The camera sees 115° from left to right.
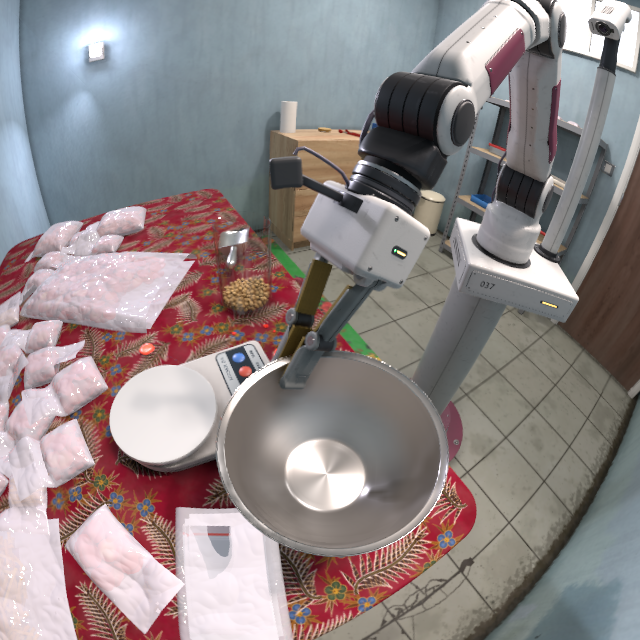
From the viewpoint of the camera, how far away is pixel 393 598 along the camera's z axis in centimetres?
76.5

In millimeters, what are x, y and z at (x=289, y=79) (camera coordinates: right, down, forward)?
(-217, -1712, 1820)

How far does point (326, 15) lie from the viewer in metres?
1.556

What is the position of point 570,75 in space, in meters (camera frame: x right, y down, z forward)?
(1.703, -1.662, 1.223)

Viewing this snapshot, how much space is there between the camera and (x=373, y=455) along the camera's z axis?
1.054 ft

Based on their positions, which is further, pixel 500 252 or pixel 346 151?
pixel 346 151

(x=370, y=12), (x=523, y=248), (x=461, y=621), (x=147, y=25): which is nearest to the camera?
(x=523, y=248)

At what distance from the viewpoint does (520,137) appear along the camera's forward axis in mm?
446

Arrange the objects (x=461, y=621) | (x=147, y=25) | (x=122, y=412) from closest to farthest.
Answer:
(x=122, y=412) < (x=461, y=621) < (x=147, y=25)

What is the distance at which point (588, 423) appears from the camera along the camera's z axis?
4.270ft

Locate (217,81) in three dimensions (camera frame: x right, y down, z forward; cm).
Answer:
(-67.0, -156.0, 160.7)

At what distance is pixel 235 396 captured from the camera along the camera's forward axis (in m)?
0.277

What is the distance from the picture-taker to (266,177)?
2.272m

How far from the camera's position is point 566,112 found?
1396 mm

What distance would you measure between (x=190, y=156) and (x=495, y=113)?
2.335 metres

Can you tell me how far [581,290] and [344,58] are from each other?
2.432 metres

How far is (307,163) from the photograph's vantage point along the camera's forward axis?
1.882 meters

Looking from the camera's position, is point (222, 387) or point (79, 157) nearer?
point (222, 387)

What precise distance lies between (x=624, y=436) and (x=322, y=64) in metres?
3.221

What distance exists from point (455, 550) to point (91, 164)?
2.777 meters

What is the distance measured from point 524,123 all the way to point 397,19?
2530 mm

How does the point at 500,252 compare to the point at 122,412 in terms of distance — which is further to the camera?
the point at 500,252

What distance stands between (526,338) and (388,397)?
1.960m
